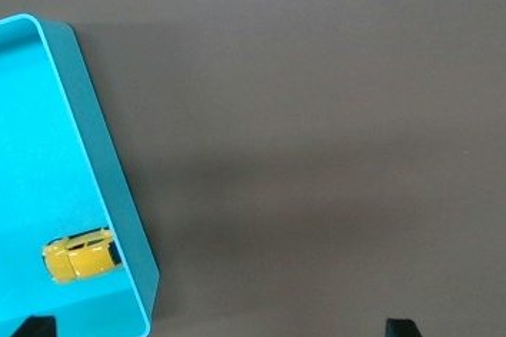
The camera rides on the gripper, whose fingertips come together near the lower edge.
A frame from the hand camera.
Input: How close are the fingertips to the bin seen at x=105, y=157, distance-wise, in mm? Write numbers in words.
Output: four hundred fifteen millimetres
